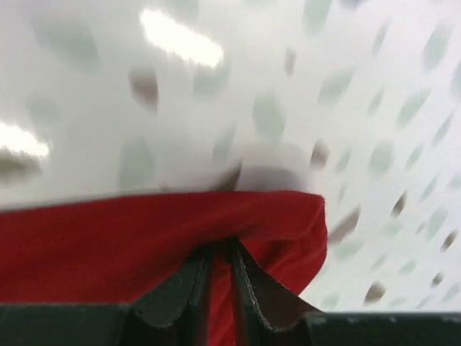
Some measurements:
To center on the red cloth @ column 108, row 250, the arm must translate left.
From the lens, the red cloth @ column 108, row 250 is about 13 cm away.
